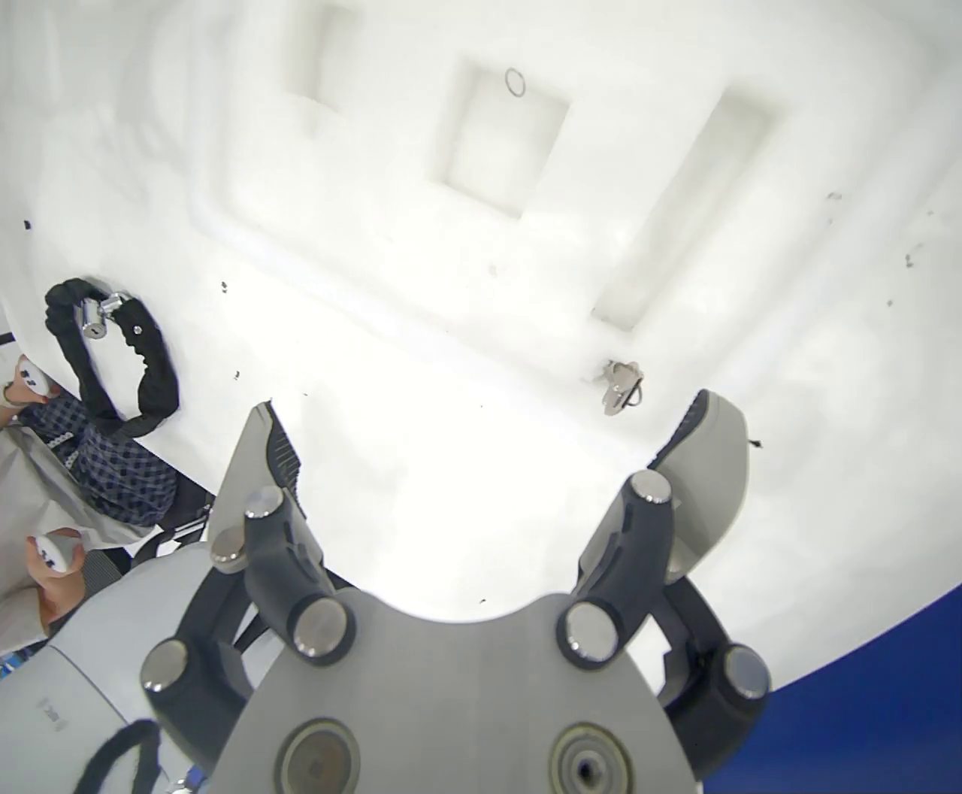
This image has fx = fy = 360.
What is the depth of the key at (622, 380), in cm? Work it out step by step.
True size ≈ 2.1 cm
Opposite edges: (620, 361), (625, 408)
Size in pixels = sqrt((625 - 620)^2 + (408 - 361)^2) = 47 px
Distance from the camera = focal length * true size / size in pixels = 360 * 2.1 / 47 = 16.1 cm
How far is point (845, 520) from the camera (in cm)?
17.8
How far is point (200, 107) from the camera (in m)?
0.177
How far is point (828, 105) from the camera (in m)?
0.098
